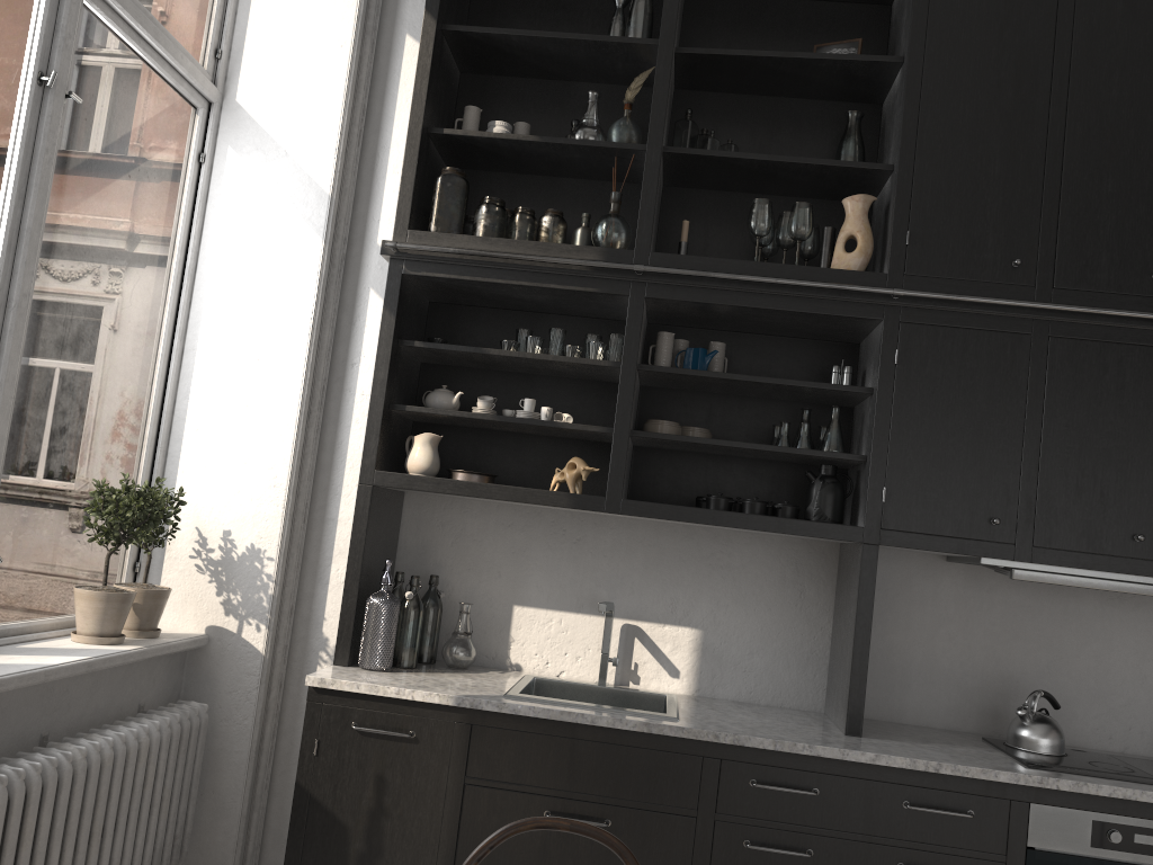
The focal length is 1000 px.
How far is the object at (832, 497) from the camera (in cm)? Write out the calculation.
Endpoints: (829, 465), (829, 522)
Real size ~ 18.6 cm
Size in the image = 522 - 465 = 57 px
Depth = focal length * real size / size in the image = 1000 * 18.6 / 57 = 326.3 cm
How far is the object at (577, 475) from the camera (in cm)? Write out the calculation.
Endpoints: (579, 457), (552, 491)
Real size ~ 14.4 cm
Size in the image = sqrt((579 - 552)**2 + (491 - 457)**2) = 43 px
Depth = focal length * real size / size in the image = 1000 * 14.4 / 43 = 334.9 cm
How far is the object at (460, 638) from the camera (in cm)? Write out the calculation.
Endpoints: (461, 602), (460, 669)
Real size ~ 23.0 cm
Size in the image = sqrt((461 - 460)**2 + (669 - 602)**2) = 67 px
Depth = focal length * real size / size in the image = 1000 * 23.0 / 67 = 343.3 cm
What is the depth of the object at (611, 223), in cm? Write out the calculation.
Endpoints: (616, 156), (607, 248)
Real size ~ 30.5 cm
Size in the image = sqrt((616 - 607)**2 + (248 - 156)**2) = 92 px
Depth = focal length * real size / size in the image = 1000 * 30.5 / 92 = 331.5 cm
